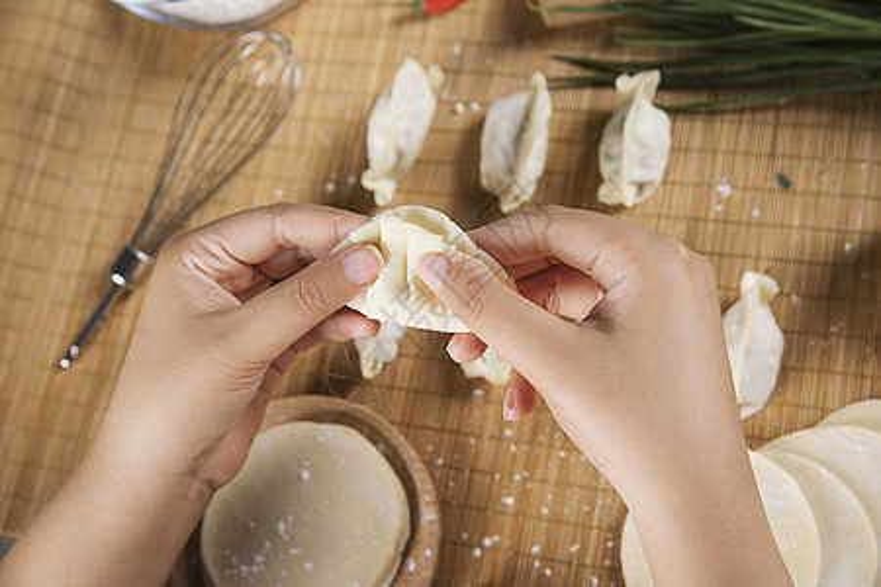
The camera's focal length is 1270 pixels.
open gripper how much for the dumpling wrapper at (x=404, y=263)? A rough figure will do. Measured across, the dumpling wrapper at (x=404, y=263) comes to 69 millimeters.
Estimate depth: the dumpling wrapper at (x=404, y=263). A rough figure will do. The dumpling wrapper at (x=404, y=263) lies at roughly 525 millimeters from the camera.
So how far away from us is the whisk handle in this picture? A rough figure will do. The estimated depth of the whisk handle from the camera is 713 millimeters.
